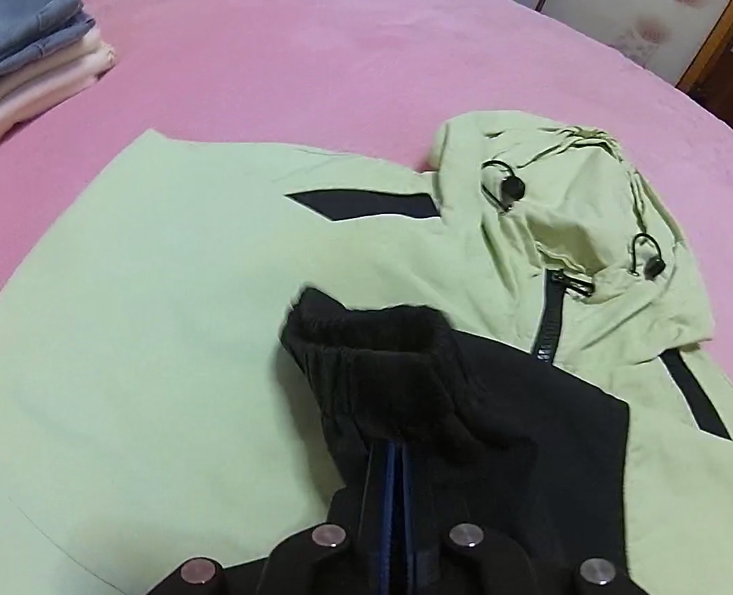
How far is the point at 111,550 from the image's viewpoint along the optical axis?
0.104 m

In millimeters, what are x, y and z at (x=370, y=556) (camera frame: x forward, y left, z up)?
(69, 0, -49)

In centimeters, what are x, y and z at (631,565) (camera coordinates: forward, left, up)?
(13.2, -11.7, -11.8)

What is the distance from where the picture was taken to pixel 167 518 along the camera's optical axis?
117 mm

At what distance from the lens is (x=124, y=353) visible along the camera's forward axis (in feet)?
0.493

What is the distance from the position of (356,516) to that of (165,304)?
129mm

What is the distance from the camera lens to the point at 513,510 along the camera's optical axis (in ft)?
0.396

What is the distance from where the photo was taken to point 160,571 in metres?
0.105

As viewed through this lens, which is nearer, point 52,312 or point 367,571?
point 367,571

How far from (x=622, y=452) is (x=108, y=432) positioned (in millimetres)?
220

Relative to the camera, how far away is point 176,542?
0.113 metres

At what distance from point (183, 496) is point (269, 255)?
0.371ft

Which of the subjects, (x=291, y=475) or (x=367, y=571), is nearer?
(x=367, y=571)

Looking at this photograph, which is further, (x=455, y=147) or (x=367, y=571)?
(x=455, y=147)

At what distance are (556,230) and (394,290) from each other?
12.3cm

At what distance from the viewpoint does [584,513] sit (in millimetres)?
143

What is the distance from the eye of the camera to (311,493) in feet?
0.444

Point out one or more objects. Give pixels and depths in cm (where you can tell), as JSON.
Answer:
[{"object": "black sleeve cuff", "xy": [381, 354], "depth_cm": 12.6}, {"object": "pink bed", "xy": [340, 38]}]
